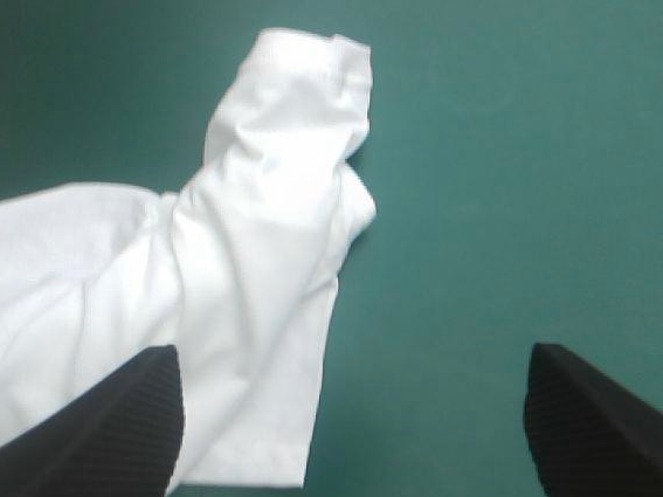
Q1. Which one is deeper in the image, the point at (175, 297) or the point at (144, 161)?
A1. The point at (144, 161).

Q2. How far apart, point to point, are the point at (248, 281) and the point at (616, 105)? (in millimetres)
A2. Approximately 286 millimeters.

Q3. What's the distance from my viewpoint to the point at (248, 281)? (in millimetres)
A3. Approximately 298 millimeters.

